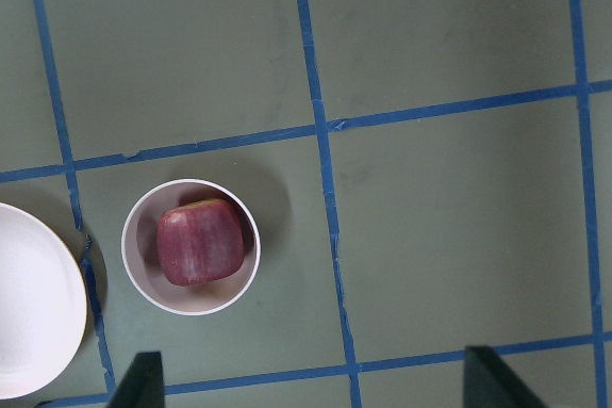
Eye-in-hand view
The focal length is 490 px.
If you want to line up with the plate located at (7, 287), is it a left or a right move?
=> Confirmed: left.
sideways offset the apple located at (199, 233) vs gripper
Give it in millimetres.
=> About 75 millimetres to the left, I think.
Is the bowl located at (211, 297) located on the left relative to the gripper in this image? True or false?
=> true
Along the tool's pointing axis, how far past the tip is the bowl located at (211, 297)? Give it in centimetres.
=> That'd be 27.2 centimetres.
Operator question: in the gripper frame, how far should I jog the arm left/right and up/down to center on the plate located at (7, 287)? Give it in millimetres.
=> Move 275 millimetres to the left and 78 millimetres down.
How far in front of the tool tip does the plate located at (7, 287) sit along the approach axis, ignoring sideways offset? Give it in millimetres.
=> Approximately 314 millimetres.
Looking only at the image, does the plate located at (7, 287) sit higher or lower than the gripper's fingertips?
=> In the image, the plate located at (7, 287) appears higher than the gripper's fingertips.
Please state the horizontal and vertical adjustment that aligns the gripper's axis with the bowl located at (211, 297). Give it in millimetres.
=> In the tool frame, pointing the fingers straight at the bowl located at (211, 297) calls for a shift of 70 millimetres to the left and 73 millimetres down.
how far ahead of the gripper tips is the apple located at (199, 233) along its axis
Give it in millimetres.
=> Something like 247 millimetres.
